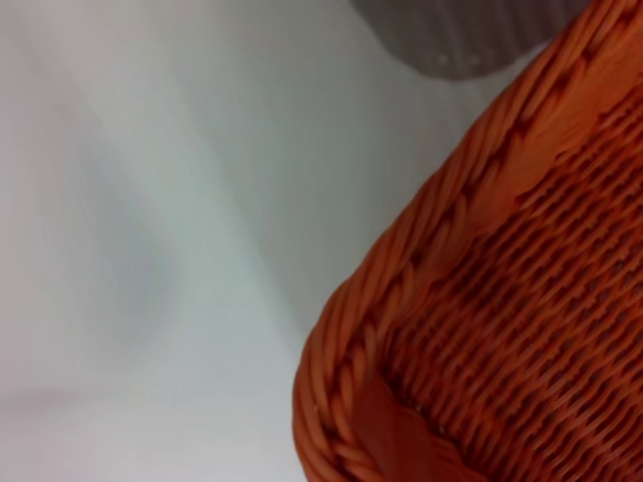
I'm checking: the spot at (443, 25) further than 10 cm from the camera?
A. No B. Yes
B
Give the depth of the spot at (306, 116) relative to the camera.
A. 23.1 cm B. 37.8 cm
A
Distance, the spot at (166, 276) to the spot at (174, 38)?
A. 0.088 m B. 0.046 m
A
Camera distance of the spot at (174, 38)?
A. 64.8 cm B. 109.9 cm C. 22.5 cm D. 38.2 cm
C
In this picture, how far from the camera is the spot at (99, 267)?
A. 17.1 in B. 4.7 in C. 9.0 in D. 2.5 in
C
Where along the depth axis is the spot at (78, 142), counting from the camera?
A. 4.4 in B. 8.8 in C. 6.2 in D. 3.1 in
B
